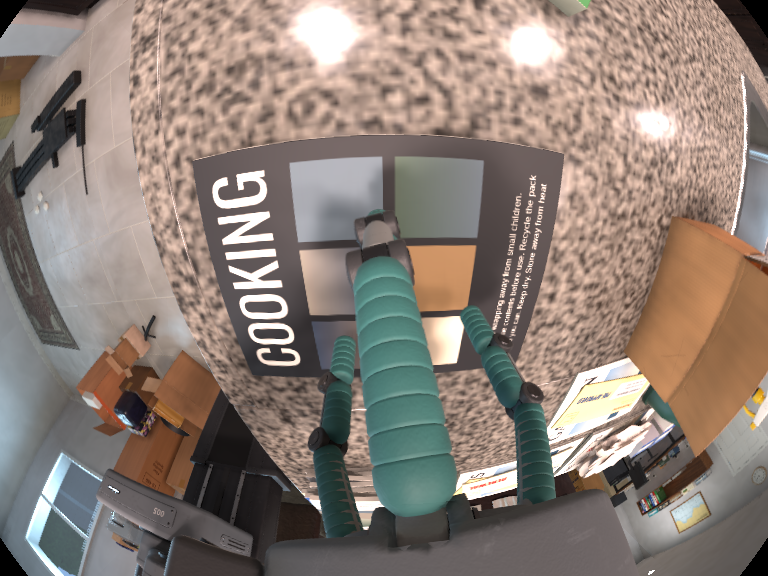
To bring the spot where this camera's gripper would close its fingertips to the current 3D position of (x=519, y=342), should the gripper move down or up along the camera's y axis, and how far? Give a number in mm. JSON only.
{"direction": "down", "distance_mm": 41}

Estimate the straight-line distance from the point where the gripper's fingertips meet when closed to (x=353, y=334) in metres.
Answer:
0.067

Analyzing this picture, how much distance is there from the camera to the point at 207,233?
6.90 inches

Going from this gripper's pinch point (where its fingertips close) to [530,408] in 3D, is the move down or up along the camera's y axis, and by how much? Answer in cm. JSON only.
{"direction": "down", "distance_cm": 4.6}

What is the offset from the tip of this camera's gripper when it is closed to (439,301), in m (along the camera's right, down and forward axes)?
(0.033, -0.001, 0.038)

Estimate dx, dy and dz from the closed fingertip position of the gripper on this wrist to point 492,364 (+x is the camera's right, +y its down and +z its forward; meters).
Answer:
(0.049, 0.031, -0.035)

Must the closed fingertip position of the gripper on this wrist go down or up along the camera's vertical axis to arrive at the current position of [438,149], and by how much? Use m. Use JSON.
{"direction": "up", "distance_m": 0.099}

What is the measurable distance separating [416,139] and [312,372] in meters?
0.214

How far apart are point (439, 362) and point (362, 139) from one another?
7.75 inches

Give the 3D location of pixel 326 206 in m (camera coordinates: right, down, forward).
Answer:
(-0.038, -0.053, 0.173)

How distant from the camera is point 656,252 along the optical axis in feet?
0.678

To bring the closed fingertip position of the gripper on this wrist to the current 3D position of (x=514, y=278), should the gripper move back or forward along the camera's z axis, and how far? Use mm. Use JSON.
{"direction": "forward", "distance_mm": 31}

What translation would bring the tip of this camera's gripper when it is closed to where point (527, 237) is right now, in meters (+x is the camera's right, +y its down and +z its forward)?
(0.099, -0.050, 0.014)

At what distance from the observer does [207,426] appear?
591 mm

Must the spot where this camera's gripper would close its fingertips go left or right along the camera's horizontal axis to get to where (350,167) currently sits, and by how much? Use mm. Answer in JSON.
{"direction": "left", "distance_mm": 32}

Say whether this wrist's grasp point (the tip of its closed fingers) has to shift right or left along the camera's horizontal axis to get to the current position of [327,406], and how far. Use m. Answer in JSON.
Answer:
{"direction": "left", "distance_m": 0.042}

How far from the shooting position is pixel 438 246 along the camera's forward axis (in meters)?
0.191

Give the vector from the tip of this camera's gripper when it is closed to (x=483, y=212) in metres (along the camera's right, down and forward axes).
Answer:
(0.059, -0.064, 0.004)

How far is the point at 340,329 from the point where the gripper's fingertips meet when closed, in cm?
7.0

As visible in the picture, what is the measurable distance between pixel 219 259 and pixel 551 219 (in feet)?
0.848
